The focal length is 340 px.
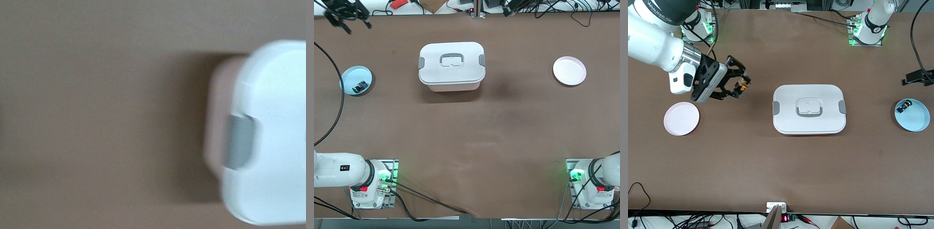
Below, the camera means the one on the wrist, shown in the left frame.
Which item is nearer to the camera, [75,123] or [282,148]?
[282,148]

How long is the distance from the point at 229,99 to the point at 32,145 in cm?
29.2

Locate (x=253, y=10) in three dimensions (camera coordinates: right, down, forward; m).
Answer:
(0.154, -0.158, 0.542)

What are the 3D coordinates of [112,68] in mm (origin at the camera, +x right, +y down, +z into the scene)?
(-60, -66, 509)

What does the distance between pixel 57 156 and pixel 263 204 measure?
1.007ft

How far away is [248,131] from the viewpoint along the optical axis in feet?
1.333

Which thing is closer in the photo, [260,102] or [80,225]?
[260,102]

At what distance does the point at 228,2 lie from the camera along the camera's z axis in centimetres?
53.1

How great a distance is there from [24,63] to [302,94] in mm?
369

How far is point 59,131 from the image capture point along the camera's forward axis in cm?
50.7

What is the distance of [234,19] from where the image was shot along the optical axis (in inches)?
21.20

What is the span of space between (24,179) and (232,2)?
41.4 centimetres

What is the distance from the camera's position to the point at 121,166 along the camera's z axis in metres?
0.540

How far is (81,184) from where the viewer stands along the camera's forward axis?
53.1 cm

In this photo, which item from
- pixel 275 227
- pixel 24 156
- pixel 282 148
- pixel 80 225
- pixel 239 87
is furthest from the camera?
pixel 275 227

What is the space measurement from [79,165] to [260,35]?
351 mm

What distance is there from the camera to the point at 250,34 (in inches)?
21.59

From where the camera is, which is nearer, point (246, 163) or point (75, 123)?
point (246, 163)

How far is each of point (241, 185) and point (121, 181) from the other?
0.206m

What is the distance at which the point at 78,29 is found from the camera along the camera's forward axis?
48.8 cm

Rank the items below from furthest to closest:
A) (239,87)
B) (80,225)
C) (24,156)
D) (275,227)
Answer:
(275,227) → (80,225) → (24,156) → (239,87)

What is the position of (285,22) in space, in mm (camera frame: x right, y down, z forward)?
(211, -145, 559)

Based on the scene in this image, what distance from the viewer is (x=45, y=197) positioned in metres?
0.520
